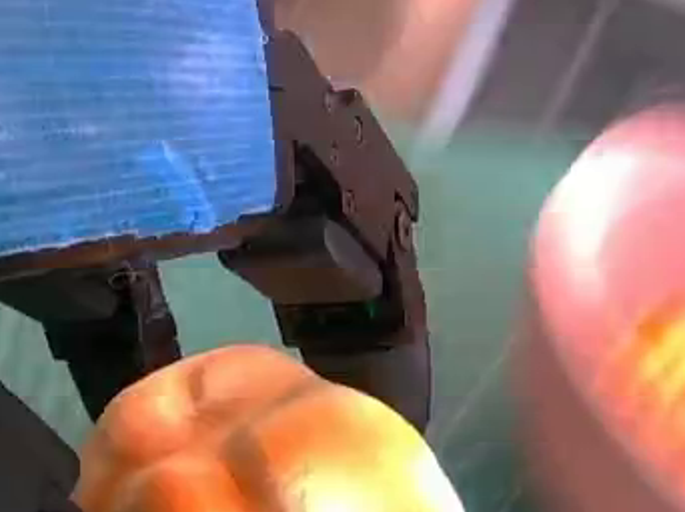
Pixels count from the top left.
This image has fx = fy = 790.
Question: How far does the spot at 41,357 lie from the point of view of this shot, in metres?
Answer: The spot at 41,357 sits about 0.256 m away.

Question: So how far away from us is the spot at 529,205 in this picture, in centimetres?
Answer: Depth: 40.4 cm.

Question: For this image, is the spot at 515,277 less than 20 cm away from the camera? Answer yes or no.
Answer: No.

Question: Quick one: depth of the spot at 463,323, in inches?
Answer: I'd say 12.8 in.

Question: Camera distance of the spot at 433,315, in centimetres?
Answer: Depth: 32.4 cm.

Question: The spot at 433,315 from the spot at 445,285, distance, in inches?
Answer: Approximately 0.8 in.

